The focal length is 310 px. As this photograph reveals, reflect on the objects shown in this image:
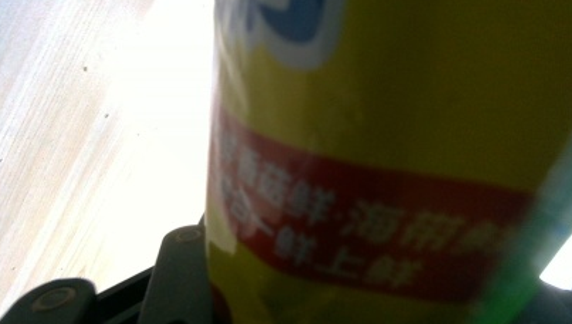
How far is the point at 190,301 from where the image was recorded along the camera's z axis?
2.46 inches

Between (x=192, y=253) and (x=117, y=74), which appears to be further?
(x=117, y=74)

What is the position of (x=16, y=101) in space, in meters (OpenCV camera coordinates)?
(-0.138, -0.031, 0.158)

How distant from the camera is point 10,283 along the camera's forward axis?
0.208m

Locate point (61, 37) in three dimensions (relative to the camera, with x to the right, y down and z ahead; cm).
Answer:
(-12.0, -6.7, 16.5)

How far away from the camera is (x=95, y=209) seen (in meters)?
0.252

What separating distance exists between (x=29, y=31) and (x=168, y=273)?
0.155 m

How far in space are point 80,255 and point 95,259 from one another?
0.024 metres

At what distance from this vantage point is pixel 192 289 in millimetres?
66

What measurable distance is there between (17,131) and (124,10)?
0.095m

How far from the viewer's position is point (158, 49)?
23.6 centimetres

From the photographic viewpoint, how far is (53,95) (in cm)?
17.5

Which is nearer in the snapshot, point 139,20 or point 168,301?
point 168,301

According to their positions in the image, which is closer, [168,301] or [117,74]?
[168,301]

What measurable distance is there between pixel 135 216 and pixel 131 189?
37 millimetres

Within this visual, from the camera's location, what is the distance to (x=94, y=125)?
8.23 inches

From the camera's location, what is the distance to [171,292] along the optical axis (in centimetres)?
6.5

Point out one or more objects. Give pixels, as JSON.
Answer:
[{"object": "bag", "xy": [399, 148]}]
